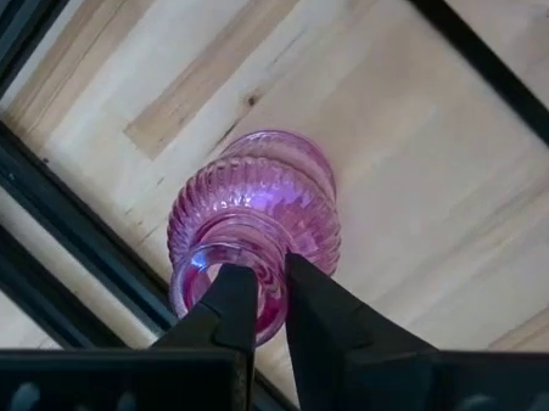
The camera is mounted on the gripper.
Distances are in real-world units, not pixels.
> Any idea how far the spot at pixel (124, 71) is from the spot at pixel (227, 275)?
About 16.9 centimetres.
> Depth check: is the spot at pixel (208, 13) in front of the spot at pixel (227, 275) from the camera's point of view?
no
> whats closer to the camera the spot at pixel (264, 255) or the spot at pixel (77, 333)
the spot at pixel (264, 255)
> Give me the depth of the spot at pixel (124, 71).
I'd estimate 21.2 centimetres.
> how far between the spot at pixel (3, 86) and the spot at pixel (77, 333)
It comes to 15.4 centimetres.
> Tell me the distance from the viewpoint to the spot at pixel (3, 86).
Somewhere near 21.4 centimetres.
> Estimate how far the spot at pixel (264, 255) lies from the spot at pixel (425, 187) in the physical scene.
Around 14.5 centimetres.
